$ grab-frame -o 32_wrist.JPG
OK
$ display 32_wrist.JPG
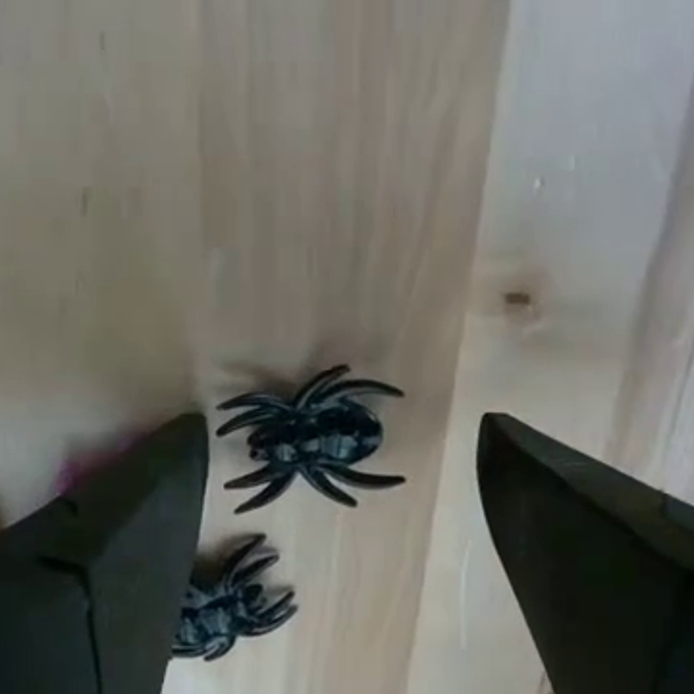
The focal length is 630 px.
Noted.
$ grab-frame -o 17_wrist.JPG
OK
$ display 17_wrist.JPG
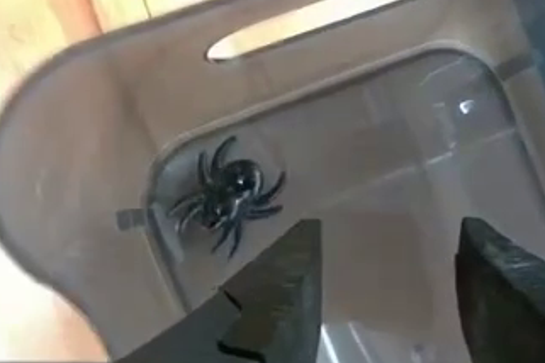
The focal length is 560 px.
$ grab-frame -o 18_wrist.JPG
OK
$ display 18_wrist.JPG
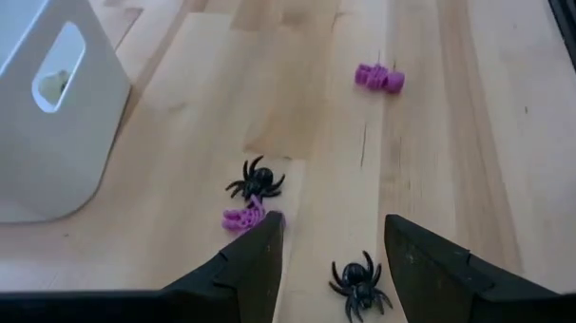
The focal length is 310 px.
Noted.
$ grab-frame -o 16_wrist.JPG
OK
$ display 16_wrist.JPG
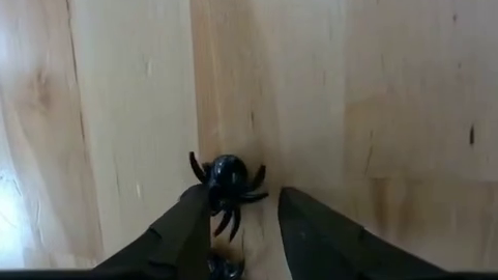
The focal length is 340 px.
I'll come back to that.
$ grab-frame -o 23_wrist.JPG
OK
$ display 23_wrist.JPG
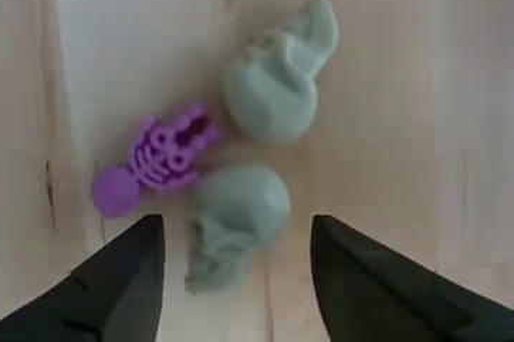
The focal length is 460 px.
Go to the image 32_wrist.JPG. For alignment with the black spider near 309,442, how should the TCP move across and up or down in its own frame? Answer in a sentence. Lining the jaws up with the black spider near 309,442 requires a translation of 0.3in left and 0.0in up.
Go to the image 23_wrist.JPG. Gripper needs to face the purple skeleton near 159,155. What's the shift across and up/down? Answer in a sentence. To center the purple skeleton near 159,155 on the tool axis, the gripper moves 0.8in left and 0.8in up.
